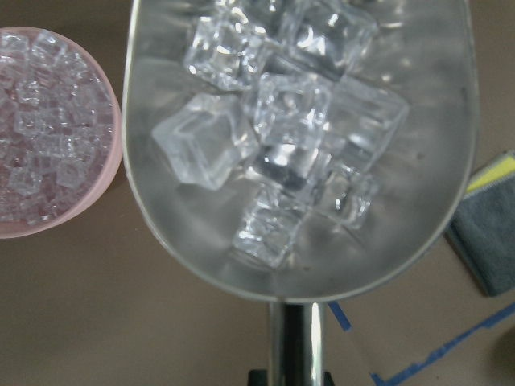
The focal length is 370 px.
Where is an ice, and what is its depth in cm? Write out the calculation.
Location: (204, 140)
Edge pixels: (173, 167), (242, 115)
Size in pixels = √((242 - 173)² + (167 - 115)²) = 86 px
True size ≈ 3.9 cm
Distance from the camera = focal length · true size / size in pixels = 370 · 3.9 / 86 = 16.8 cm
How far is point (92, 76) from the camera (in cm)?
35.7
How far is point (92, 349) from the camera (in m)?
0.408
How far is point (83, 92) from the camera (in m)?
0.368
